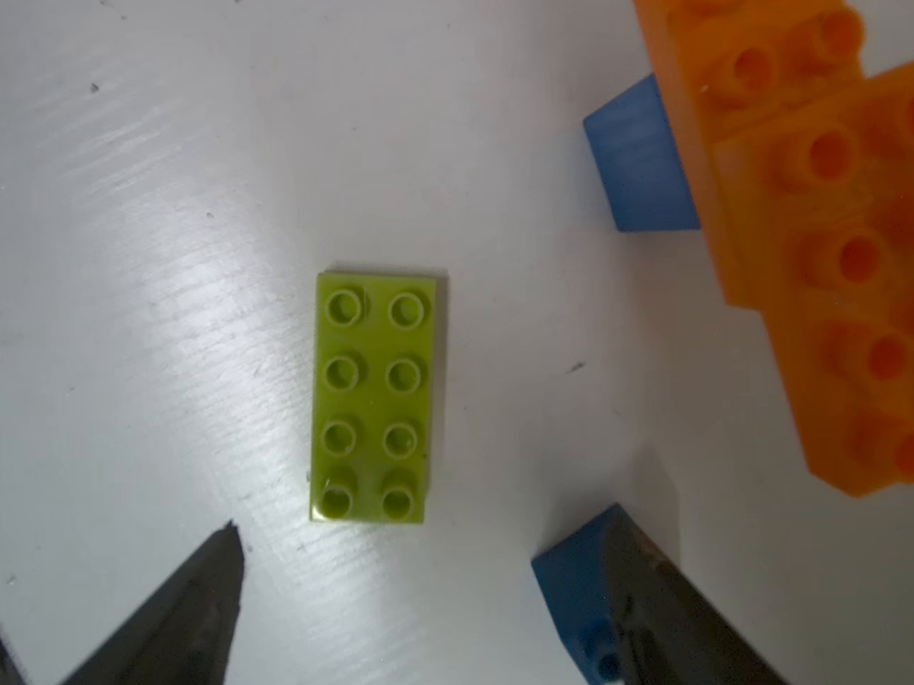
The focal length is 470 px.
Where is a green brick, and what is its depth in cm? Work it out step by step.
Location: (375, 399)
Opposite edges: (372, 523), (382, 269)
Size in the image = √((382 − 372)² + (523 − 269)²) = 254 px
True size ≈ 6.3 cm
Depth = focal length × true size / size in the image = 470 × 6.3 / 254 = 11.7 cm
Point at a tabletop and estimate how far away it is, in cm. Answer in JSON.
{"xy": [59, 167], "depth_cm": 12.7}
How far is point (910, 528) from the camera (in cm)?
15.8
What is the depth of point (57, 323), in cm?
13.0
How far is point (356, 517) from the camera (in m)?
0.13
